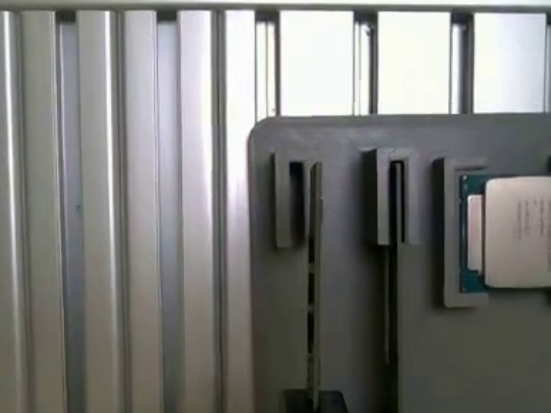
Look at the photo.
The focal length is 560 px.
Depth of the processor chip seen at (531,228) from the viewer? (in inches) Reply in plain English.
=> The z-distance from the camera to the processor chip seen at (531,228) is 8.3 inches.
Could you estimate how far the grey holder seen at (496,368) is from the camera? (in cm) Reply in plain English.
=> The estimated depth of the grey holder seen at (496,368) from the camera is 22.4 centimeters.
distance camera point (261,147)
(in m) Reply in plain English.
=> From the lens, point (261,147) is about 0.224 meters away.
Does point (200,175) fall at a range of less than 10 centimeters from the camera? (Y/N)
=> N
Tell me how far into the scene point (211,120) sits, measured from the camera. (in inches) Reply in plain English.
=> Point (211,120) lies at roughly 9.0 inches from the camera.
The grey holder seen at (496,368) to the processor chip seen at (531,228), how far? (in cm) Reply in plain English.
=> A string stretched from the grey holder seen at (496,368) to the processor chip seen at (531,228) would measure 5.9 centimeters.
